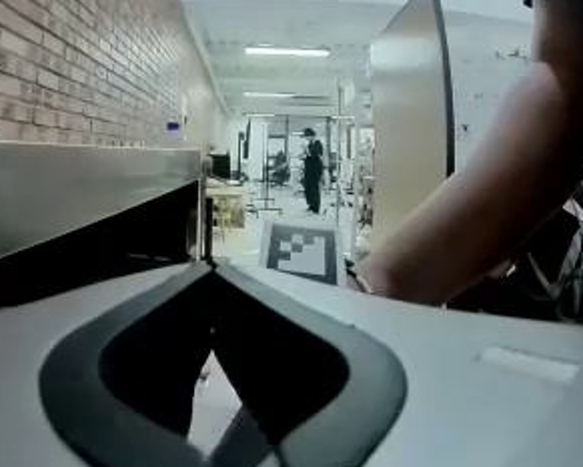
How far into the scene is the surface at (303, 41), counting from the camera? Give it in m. roughly 3.40 metres
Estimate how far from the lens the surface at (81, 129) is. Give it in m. roughly 0.92 metres
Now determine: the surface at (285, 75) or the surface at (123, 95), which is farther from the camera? the surface at (285, 75)
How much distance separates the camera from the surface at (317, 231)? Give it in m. roughly 0.25 metres
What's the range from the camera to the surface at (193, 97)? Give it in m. roughly 3.11 metres
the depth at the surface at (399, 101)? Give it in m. roughly 1.55 metres
